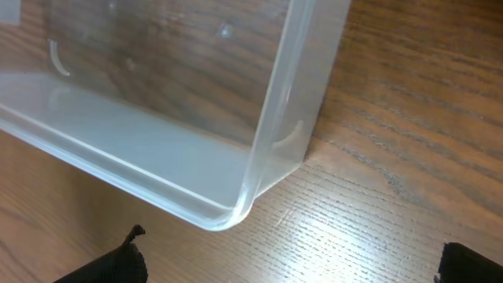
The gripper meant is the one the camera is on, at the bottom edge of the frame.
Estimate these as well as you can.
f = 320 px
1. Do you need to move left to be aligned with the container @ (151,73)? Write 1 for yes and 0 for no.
1
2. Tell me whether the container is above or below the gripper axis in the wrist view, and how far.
0.02 m up
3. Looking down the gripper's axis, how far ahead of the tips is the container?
approx. 0.20 m
